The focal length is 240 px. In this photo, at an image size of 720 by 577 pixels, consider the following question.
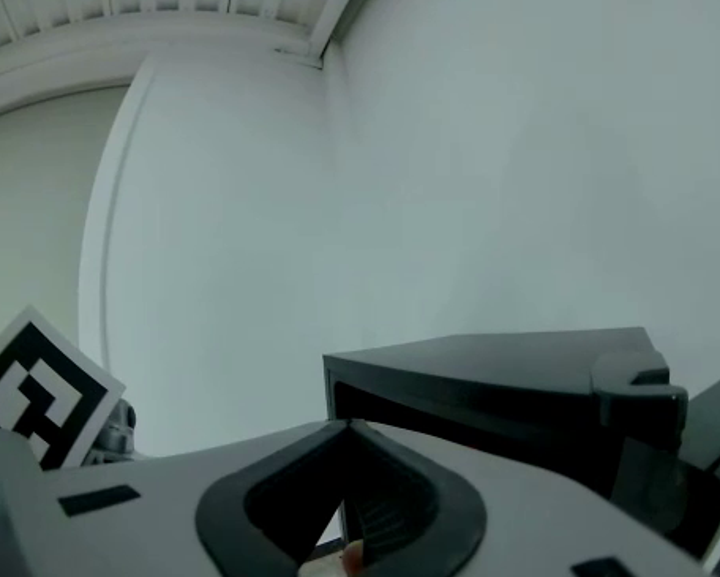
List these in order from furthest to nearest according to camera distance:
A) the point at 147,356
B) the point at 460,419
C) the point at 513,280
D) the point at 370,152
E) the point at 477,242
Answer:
the point at 370,152, the point at 147,356, the point at 477,242, the point at 513,280, the point at 460,419

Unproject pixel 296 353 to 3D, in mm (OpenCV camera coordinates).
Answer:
(-240, 243, 853)

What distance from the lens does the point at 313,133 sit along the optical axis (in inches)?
41.87

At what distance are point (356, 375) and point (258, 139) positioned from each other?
1.10 metres

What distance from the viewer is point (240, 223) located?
2.742ft

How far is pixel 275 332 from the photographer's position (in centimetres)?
82.8

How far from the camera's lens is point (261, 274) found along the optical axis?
843 millimetres

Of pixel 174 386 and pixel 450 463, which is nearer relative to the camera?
pixel 450 463

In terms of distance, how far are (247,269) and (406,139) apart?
2.304 feet

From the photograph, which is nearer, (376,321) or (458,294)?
(458,294)

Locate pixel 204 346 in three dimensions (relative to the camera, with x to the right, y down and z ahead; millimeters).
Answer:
(-531, 195, 706)

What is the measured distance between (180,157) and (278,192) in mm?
437

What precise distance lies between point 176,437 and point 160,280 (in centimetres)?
54.7

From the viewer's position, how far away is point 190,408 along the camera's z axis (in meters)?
0.64

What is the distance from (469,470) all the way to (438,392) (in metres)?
0.12

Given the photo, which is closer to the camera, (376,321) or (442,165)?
(442,165)

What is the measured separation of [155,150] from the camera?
70.7 centimetres

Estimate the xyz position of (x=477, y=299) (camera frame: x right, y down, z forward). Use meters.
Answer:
(0.267, 0.023, 0.512)

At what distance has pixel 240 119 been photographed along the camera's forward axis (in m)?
0.90

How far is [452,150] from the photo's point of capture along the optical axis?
22.01 inches

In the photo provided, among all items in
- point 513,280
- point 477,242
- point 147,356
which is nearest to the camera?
point 513,280

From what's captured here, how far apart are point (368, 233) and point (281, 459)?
829mm

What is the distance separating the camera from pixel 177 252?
71.3 cm
